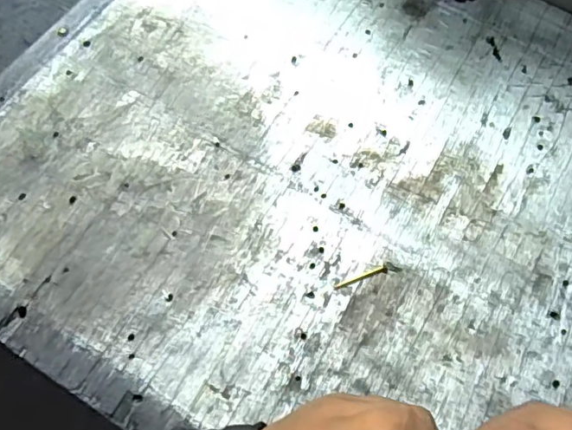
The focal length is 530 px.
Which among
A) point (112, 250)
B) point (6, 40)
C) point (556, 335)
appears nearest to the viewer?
point (556, 335)

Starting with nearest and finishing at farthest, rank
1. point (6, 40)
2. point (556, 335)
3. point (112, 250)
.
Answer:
point (556, 335) < point (112, 250) < point (6, 40)

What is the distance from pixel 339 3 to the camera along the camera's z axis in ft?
1.862

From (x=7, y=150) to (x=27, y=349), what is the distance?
18.8 centimetres

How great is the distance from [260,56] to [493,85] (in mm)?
246

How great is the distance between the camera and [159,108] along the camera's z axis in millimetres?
527

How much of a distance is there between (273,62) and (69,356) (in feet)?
1.070

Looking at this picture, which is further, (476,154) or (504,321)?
(476,154)

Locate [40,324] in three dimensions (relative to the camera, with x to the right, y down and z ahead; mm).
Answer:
(-198, 88, 463)

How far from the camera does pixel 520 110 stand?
0.511m

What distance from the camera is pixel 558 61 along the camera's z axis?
528mm

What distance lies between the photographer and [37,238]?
1.597ft

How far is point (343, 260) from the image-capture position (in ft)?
1.527

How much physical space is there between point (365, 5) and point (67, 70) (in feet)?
1.045

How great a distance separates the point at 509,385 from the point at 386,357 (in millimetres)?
102

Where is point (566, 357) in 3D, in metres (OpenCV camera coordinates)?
(0.236, 0.119, 0.427)

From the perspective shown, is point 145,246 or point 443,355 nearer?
point 443,355

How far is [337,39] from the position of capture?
1.806 ft

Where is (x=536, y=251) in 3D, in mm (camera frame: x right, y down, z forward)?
(227, 33, 459)

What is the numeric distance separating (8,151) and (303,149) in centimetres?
27.3

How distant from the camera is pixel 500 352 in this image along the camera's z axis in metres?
0.432

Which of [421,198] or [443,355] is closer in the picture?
[443,355]

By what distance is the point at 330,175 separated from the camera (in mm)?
495
